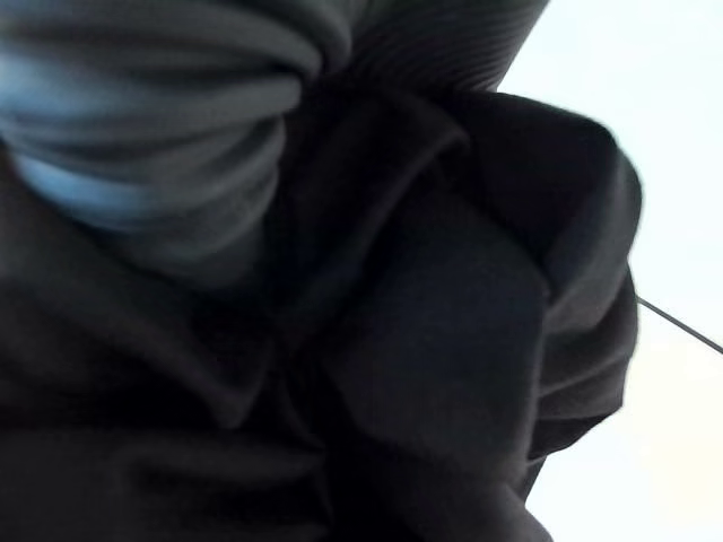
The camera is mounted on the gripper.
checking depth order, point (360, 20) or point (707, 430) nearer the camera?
point (360, 20)

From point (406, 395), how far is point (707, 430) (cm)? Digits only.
47.9

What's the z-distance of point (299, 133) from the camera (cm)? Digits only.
7.2

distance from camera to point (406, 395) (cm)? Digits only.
6.7

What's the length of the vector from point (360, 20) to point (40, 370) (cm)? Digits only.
8.0

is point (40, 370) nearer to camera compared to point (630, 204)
Yep

